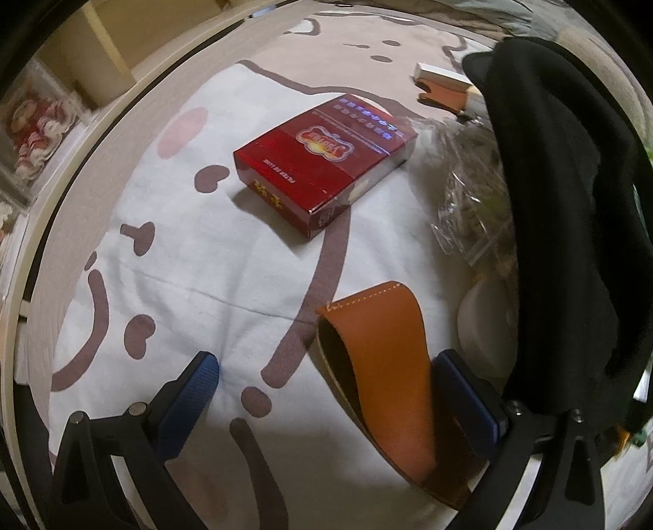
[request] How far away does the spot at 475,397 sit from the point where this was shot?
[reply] The camera is 65 millimetres from the spot at 475,397.
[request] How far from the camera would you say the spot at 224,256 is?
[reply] The depth is 109 millimetres.
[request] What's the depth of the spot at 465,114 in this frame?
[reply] I'd say 164 millimetres.
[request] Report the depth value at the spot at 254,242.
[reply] That's 112 millimetres.
